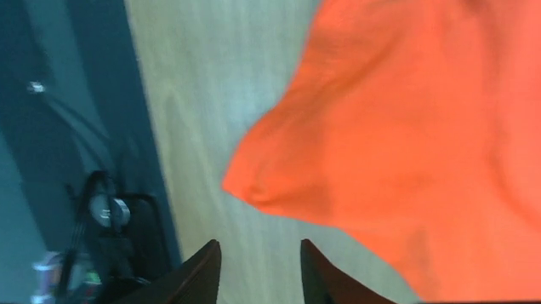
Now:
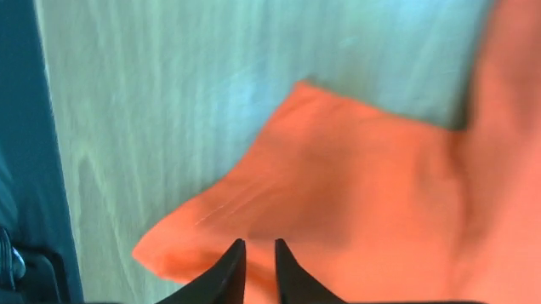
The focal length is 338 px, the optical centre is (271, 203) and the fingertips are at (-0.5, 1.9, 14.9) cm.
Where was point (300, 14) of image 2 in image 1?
out of view
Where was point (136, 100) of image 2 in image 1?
[210, 27]
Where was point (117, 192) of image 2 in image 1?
[201, 120]
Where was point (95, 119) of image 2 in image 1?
[176, 55]
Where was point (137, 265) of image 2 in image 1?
[226, 193]
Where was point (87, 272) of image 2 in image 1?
[179, 208]
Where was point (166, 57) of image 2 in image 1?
out of view
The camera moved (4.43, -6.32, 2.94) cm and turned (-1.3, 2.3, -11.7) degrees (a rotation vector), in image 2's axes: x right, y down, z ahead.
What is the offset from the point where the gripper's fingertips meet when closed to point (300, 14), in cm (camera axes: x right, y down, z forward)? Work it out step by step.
In image 1: out of view, so can't triangulate
Depth ~ 13.2 cm
Right of the camera = (x - centre x) * depth / focal length = (300 - 271) * 13.2 / 338 = 1.1 cm
Down from the camera = (y - centre y) * depth / focal length = (14 - 203) * 13.2 / 338 = -7.4 cm
From the fingertips = (right, down, depth) - fingertips = (1.1, -7.4, 13.2) - (-0.5, 1.9, 14.9) = (1.6, -9.3, -1.7) cm
Between the fingers? no
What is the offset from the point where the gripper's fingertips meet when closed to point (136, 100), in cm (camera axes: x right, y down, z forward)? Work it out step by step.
In image 1: (210, 27)
Lens distortion: small
With the camera's turn undone = (210, 27) rotated by (1.3, -2.3, 11.7) degrees = (234, 6)
Shift in x = 234 - 136 = 98 px
Pixels from centre = 234 - 271 = -37 px
Depth = (focal length * move right - pixels from centre * move ahead) / shift = (338 * 4.43 - (-37) * 2.94) / 98 = (1497.34 - (-108.78)) / 98 = 1606.12 / 98 = 16.4 cm
Right of the camera = (x - centre x) * depth / focal length = (136 - 271) * 16.4 / 338 = -6.6 cm
Down from the camera = (y - centre y) * depth / focal length = (100 - 203) * 16.4 / 338 = -5.0 cm
From the fingertips = (right, down, depth) - fingertips = (-6.6, -5.0, 16.4) - (-0.5, 1.9, 14.9) = (-6.1, -6.9, 1.5) cm
Between the fingers? no
